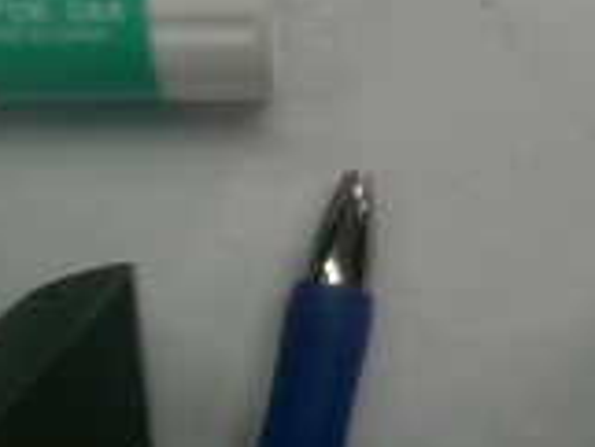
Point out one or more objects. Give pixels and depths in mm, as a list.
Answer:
- blue pen (301,426): 102 mm

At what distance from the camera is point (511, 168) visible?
11.7 centimetres

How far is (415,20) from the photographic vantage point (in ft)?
0.40

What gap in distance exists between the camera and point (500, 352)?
112 millimetres

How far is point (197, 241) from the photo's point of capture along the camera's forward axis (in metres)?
0.12

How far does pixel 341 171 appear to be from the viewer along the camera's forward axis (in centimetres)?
11.8

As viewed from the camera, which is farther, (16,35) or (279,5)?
(279,5)

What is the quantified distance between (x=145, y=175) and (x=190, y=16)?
0.092 ft

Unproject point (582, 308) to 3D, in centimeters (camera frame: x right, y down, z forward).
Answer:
(4.2, 1.2, 11.3)

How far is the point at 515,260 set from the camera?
0.12 meters

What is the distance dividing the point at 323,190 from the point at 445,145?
0.063 ft

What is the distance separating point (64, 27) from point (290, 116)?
34 mm

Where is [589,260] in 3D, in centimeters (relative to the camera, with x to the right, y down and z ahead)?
(4.3, 0.5, 11.4)

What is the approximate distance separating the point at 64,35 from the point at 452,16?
56mm

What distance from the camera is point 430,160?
0.388ft

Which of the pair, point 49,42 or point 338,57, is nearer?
point 49,42

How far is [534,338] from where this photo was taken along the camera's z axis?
112mm
